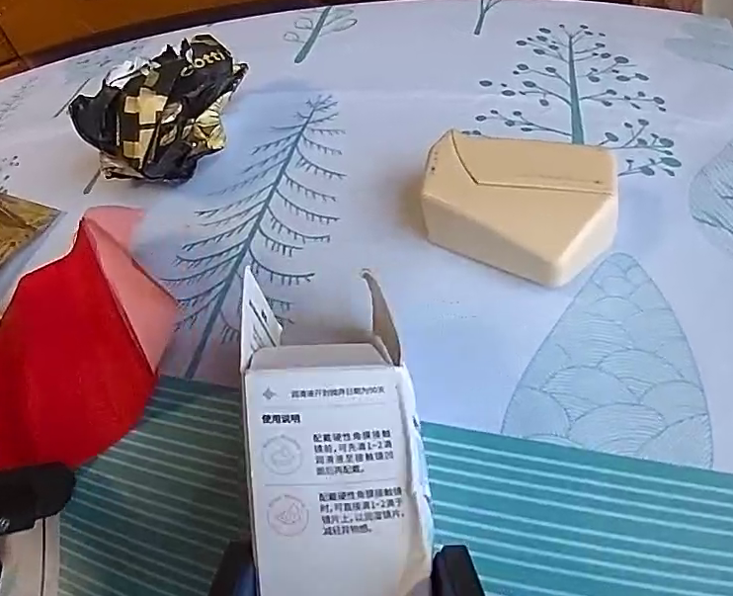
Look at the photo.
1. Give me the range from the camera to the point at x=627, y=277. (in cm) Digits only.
17.6
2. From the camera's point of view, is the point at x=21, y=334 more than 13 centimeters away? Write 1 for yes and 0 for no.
1
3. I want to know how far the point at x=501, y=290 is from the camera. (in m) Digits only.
0.184
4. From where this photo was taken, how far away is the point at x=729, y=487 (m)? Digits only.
0.132
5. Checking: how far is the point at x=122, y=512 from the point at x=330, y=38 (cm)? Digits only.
25.2
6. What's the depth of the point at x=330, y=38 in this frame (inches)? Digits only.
12.0
